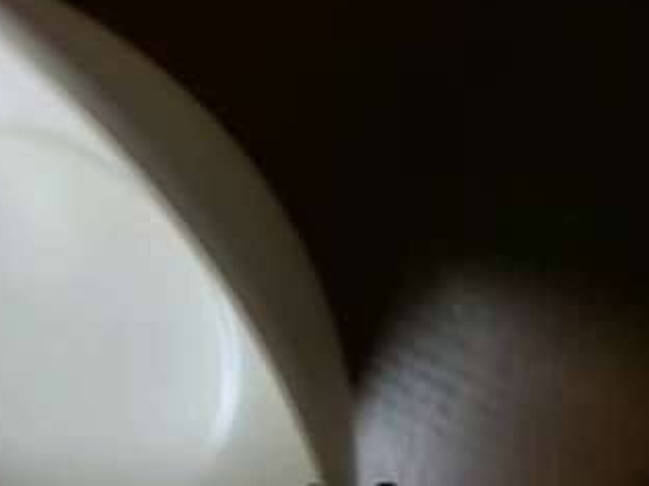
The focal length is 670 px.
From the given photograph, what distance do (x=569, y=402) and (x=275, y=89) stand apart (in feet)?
0.263

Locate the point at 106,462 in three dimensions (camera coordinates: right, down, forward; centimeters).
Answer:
(-4.7, 4.7, 14.1)

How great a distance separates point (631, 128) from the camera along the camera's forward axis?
111 mm

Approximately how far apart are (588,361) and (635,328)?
0.010m

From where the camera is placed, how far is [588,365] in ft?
0.403

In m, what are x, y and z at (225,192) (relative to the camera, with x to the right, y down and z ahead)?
(-0.019, -0.009, 0.127)

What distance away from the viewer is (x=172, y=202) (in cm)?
12.8

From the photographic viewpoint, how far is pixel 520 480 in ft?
0.433

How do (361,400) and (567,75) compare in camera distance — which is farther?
(361,400)

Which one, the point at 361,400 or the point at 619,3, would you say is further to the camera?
the point at 361,400

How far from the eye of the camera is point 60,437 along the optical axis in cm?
14.1

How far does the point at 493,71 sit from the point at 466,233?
1.12 inches

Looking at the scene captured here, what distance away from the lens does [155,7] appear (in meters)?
0.120

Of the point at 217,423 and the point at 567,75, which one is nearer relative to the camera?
the point at 567,75

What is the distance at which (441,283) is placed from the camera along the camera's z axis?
0.124 meters

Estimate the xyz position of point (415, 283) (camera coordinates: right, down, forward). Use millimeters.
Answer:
(17, 8, 125)

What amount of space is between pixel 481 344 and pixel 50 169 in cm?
8.8

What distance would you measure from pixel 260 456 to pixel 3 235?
0.068 metres

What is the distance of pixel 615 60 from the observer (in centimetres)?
10.9

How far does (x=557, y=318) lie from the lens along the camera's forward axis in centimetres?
12.2

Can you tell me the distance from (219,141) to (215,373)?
4.6 centimetres
